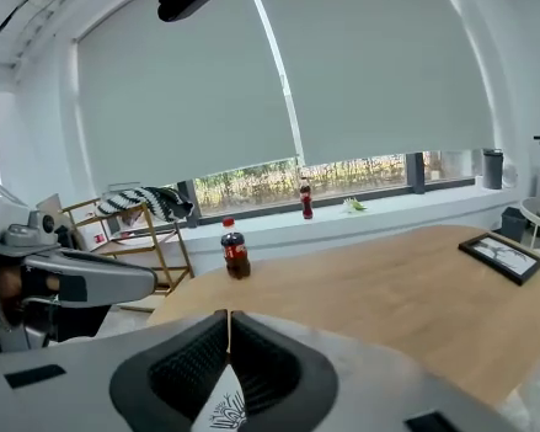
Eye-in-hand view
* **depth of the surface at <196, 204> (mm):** 1409
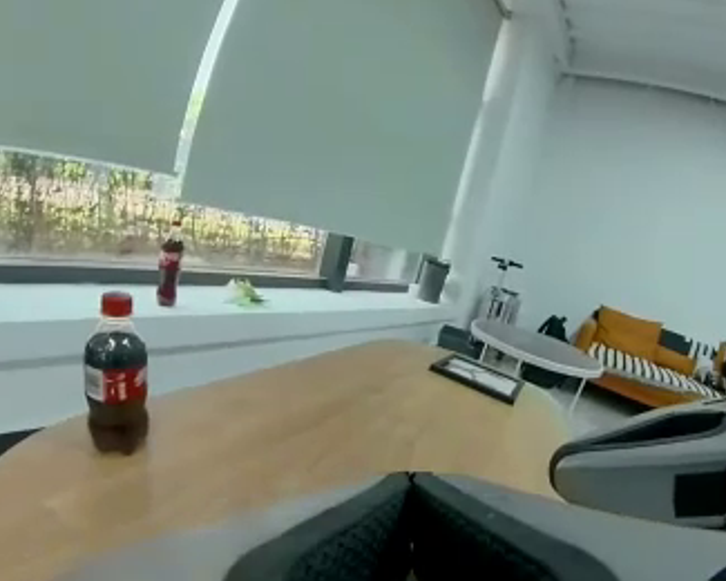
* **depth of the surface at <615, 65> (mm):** 2379
